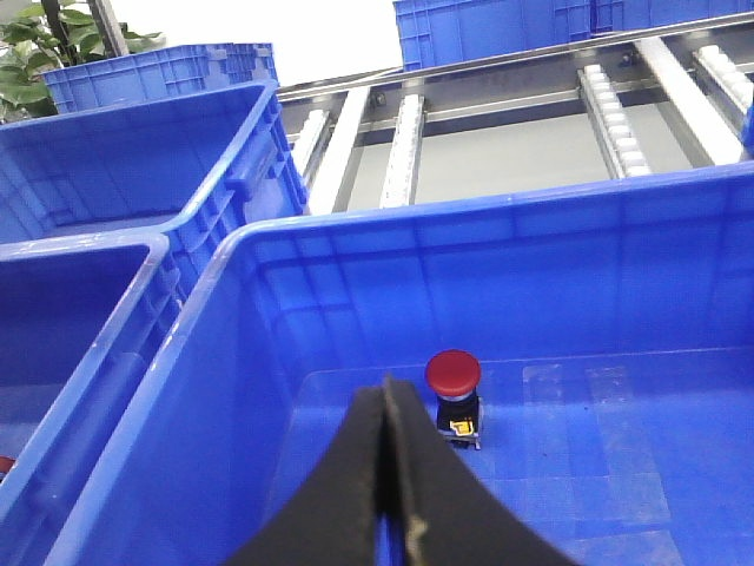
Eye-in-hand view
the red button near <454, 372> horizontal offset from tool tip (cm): right by 5.1
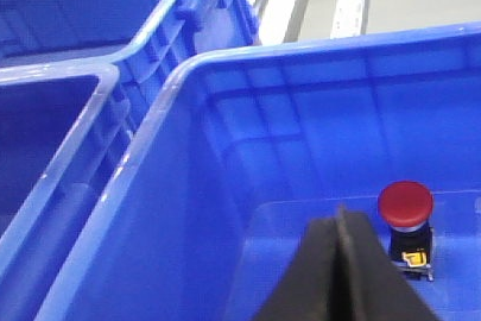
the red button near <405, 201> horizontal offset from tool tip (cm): right by 5.0
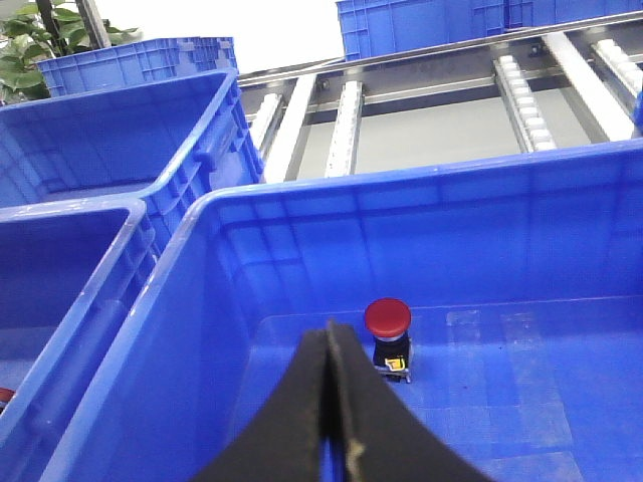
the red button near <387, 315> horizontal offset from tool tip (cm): right by 5.1
